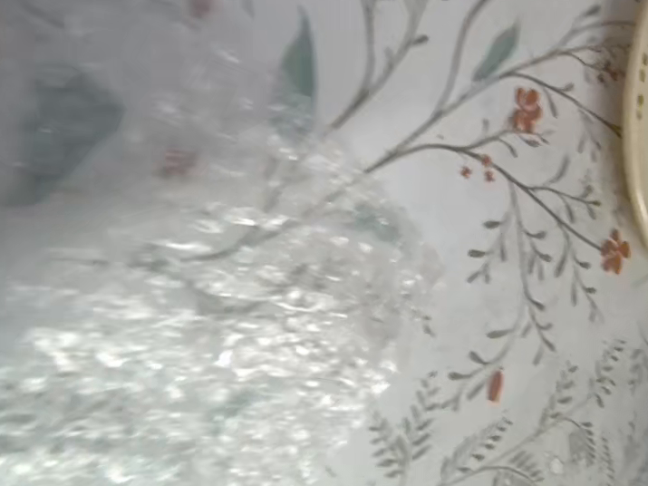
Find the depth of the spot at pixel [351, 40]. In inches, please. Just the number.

7.1

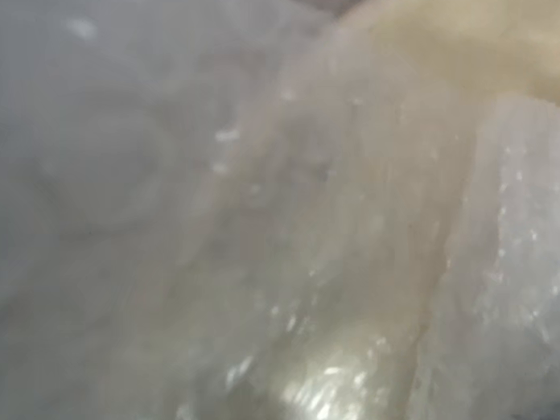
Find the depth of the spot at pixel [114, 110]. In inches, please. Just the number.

3.0

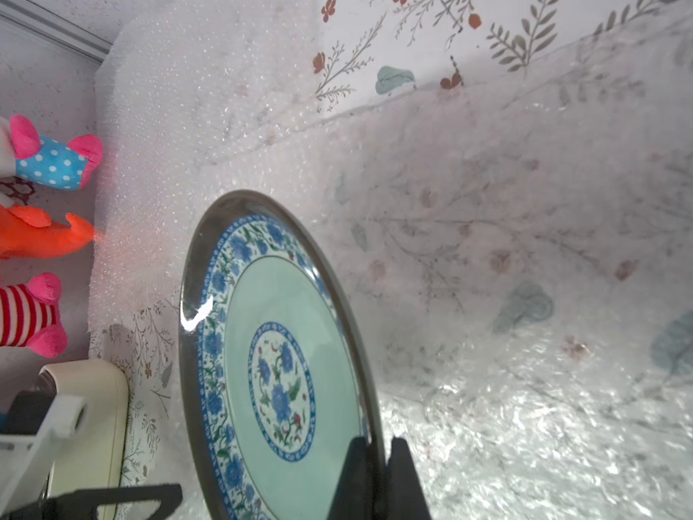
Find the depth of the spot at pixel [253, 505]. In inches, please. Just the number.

7.3

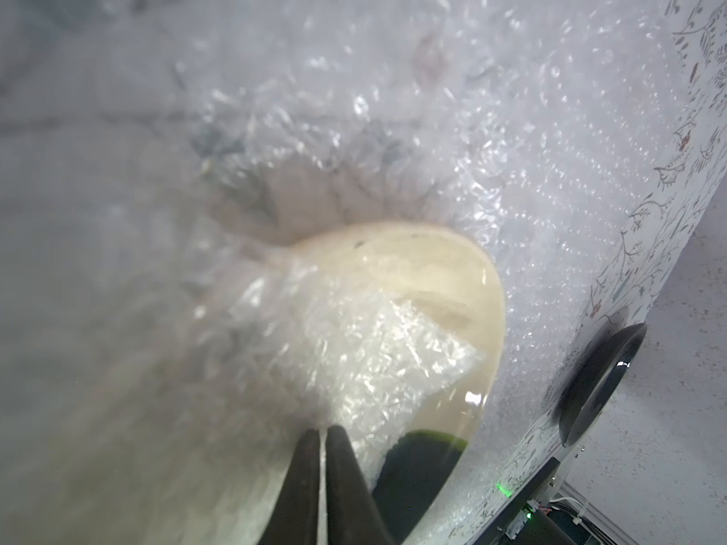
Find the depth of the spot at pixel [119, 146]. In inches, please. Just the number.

1.7

